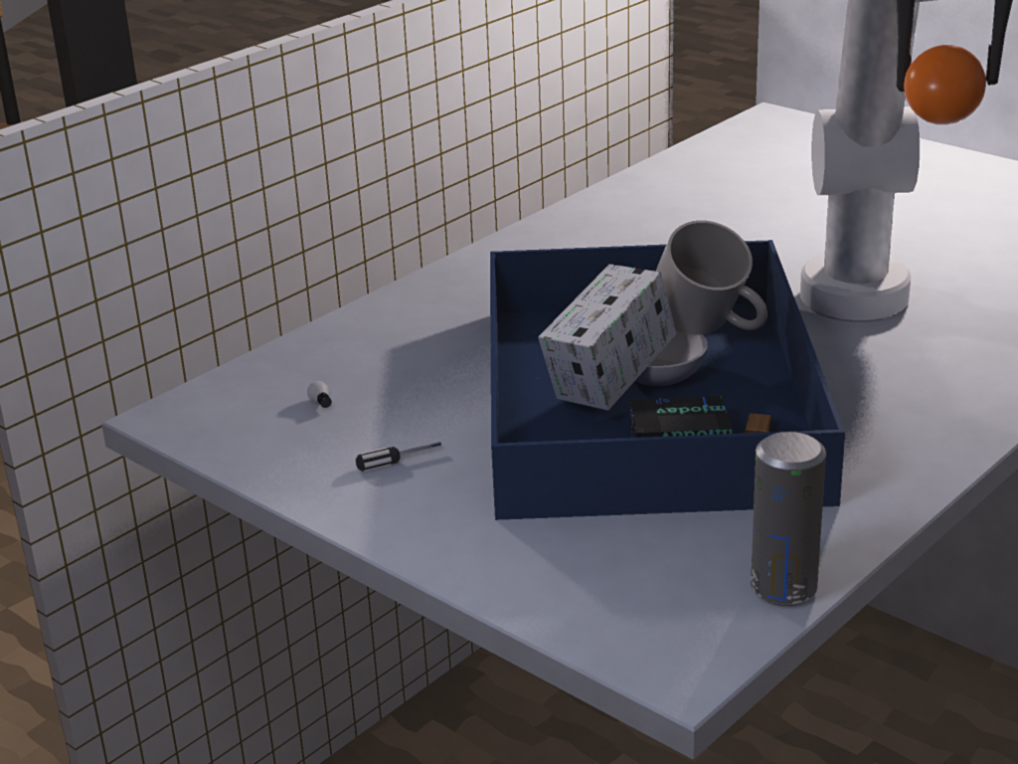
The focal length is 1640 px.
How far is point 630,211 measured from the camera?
2.01 metres

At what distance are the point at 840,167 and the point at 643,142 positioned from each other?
81.6 centimetres

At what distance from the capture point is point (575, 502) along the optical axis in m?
1.42

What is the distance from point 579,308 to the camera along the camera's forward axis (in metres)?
1.55

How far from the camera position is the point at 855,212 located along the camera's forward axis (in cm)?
169.1

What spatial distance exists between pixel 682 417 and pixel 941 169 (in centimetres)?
77.2

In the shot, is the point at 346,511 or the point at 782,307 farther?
the point at 782,307

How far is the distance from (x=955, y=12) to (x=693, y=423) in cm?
87.9

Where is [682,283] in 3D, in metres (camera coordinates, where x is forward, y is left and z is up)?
(1.576, -0.167, 0.095)

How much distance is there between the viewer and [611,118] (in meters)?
2.37

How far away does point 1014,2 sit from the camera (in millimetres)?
2022

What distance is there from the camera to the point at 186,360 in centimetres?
189.4

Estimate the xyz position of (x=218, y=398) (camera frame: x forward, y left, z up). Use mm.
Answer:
(1636, 290, -16)

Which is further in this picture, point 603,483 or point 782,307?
point 782,307

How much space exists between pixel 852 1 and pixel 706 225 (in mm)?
253

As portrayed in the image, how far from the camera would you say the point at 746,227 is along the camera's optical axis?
1.95m

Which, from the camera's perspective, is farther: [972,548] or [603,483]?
[972,548]
